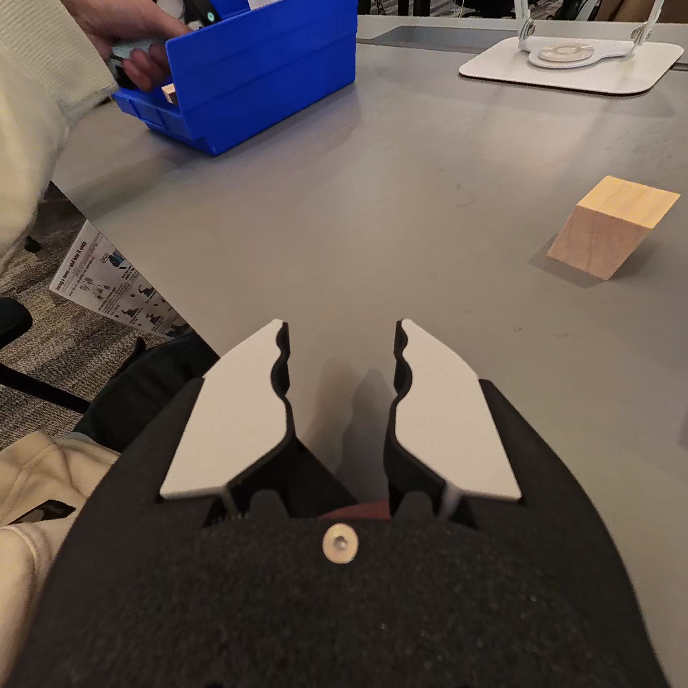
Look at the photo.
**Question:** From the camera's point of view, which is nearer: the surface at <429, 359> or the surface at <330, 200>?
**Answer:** The nearer one is the surface at <429, 359>.

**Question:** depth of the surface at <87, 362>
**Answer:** 116.3 cm.

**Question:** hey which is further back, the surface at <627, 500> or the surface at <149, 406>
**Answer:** The surface at <149, 406>, by depth.

